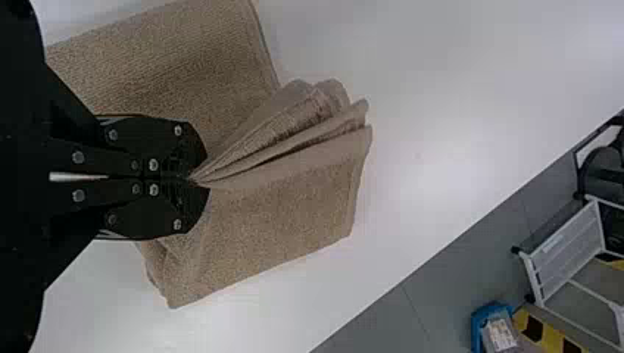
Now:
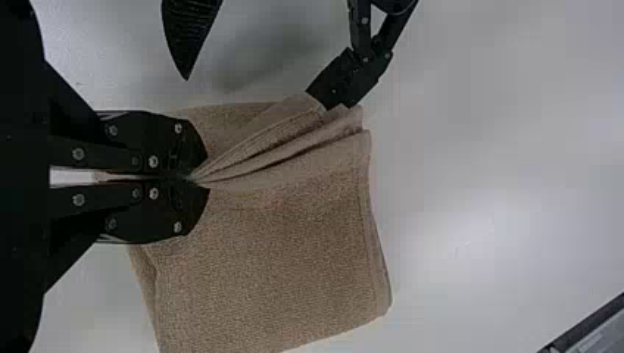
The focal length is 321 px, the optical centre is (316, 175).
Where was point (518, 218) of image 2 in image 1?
[490, 66]
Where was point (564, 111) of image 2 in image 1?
out of view
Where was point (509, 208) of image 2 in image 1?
[482, 56]
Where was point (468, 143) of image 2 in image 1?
out of view
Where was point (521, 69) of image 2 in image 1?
out of view
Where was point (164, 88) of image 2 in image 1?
out of view
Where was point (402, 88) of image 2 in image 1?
out of view
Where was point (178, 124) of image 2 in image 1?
on the gripper
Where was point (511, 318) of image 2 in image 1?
[487, 166]
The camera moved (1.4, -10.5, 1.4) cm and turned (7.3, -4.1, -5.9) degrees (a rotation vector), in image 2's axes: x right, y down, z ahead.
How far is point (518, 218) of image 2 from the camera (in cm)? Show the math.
Same point in image 1: (490, 66)
Lens distortion: small
Corrected for the turn = (490, 66) rotated by (-7.3, 4.1, 5.9) degrees = (523, 126)
Parallax in y = 126 - 218 = -92 px
Pixels from centre = 126 - 175 = -49 px
Depth = (focal length × move down - pixels from centre × move ahead) / parallax = (321 × (-10.5) - (-49) × 1.4) / (-92) = (-3370.5 - (-68.6)) / (-92) = -3301.9 / (-92) = 35.9 cm
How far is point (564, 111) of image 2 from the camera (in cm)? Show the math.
Same point in image 1: out of view, so can't triangulate
Depth by eye ≈ 34.7 cm
